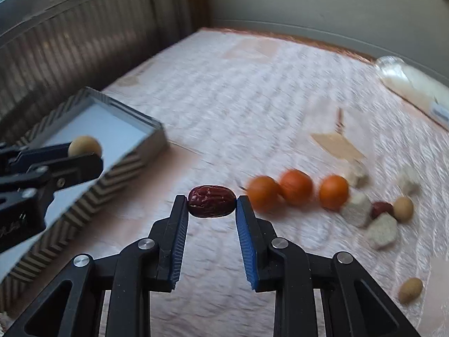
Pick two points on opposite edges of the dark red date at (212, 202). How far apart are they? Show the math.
Real size: about 1.8 cm
Endpoints: (212, 185), (212, 217)
Apparent size = 217 - 185 = 32 px
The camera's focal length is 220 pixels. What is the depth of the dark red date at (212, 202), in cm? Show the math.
Distance from the camera = focal length * real size / apparent size = 220 * 1.8 / 32 = 12.4 cm
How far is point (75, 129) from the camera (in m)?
0.318
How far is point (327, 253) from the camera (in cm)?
15.1
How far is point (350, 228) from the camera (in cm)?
16.1
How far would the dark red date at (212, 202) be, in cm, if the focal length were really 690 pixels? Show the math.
Distance from the camera = focal length * real size / apparent size = 690 * 1.8 / 32 = 38.8 cm
